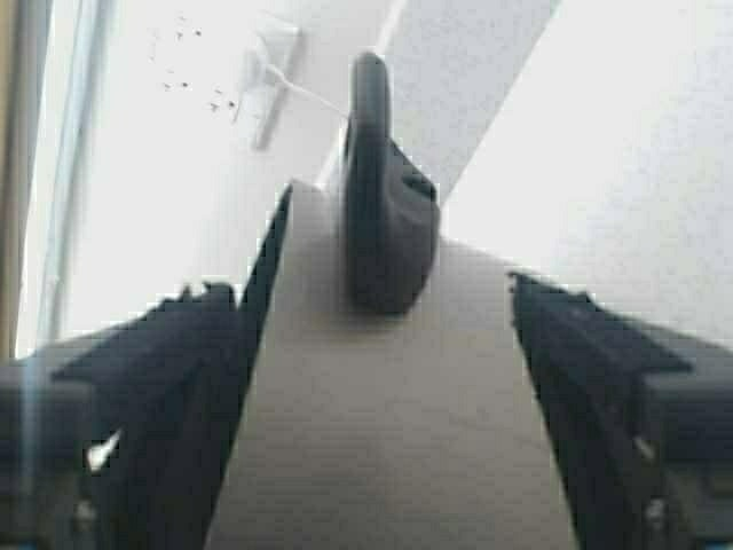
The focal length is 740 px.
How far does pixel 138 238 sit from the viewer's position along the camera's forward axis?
62.7 cm

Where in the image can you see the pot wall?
(389, 435)
